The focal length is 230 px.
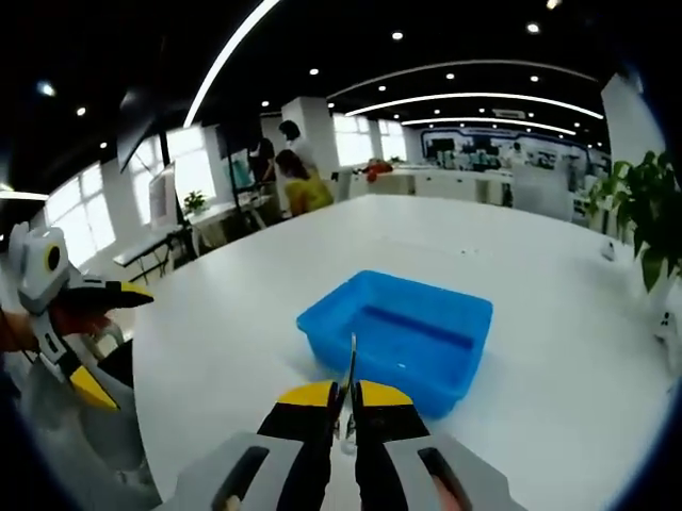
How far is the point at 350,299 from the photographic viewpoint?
27.4 cm

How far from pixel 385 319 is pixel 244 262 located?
403 millimetres

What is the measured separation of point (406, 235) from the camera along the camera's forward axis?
533mm

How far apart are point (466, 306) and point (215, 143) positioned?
4.82 m

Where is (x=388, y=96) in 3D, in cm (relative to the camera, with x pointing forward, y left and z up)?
(372.5, -98.0, 383.6)

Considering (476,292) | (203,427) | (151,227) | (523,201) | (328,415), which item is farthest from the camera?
(523,201)

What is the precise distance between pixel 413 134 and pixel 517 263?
6.30 m

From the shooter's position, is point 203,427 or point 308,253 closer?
point 203,427

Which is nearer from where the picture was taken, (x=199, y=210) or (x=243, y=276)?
(x=243, y=276)

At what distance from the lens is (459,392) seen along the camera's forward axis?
120mm

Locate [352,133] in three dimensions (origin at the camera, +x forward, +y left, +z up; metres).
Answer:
(4.879, -0.223, 3.486)

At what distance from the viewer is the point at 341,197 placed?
185.7cm

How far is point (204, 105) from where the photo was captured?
251.4cm

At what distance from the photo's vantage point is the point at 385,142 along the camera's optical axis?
5223mm

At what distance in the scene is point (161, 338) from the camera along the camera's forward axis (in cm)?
28.2

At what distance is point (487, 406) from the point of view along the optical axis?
144 mm

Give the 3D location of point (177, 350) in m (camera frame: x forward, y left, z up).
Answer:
(0.255, 0.247, -0.117)

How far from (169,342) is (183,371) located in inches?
3.58

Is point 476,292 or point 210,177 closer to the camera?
point 476,292

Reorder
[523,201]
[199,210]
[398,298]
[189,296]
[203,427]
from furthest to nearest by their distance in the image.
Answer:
[199,210] → [523,201] → [189,296] → [398,298] → [203,427]

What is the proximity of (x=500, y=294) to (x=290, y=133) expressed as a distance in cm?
234.0

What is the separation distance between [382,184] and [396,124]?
12.376ft

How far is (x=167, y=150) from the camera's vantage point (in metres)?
0.59
